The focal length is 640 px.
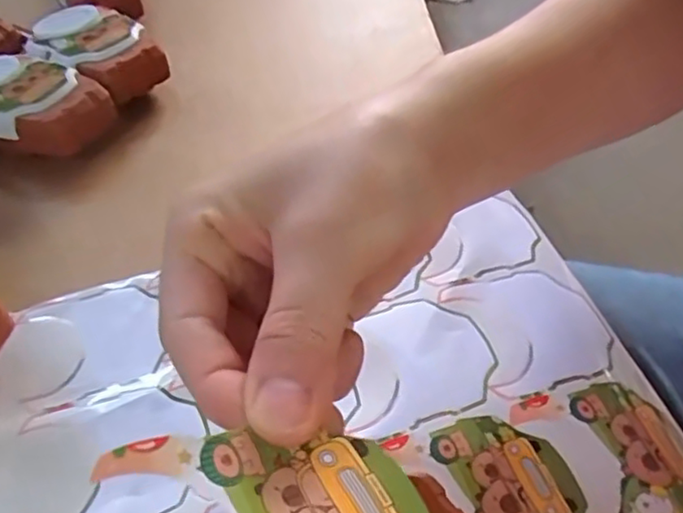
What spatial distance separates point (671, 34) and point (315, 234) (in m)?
0.203

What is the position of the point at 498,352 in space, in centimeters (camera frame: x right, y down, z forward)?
(6.4, 4.0, 26.9)

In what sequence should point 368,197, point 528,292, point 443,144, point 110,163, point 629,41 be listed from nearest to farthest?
point 368,197, point 443,144, point 629,41, point 528,292, point 110,163

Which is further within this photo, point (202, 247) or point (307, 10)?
point (307, 10)

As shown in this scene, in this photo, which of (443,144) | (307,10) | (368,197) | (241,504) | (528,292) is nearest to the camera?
(241,504)

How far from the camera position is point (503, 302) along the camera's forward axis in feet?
0.951

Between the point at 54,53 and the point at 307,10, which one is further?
the point at 307,10

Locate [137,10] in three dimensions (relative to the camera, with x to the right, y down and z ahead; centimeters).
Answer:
(-15.1, -18.0, 47.3)

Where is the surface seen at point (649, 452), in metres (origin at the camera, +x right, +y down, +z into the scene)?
(0.115, 0.074, 0.248)

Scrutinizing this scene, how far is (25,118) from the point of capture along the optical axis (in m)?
0.357

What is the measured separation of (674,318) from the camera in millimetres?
356

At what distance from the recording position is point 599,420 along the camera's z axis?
0.832 feet

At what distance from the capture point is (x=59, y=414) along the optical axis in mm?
250

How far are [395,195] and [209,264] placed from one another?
56 millimetres

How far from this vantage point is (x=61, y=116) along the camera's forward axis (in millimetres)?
355

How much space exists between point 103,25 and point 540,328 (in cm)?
33.5

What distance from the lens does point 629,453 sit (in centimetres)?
24.7

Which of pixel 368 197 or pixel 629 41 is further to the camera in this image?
pixel 629 41

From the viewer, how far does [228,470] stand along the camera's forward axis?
13.9 cm

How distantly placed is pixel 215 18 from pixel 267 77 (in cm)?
9.3

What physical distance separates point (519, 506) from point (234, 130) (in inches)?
10.78

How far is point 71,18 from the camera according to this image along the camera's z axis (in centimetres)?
43.7

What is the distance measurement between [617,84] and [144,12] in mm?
350
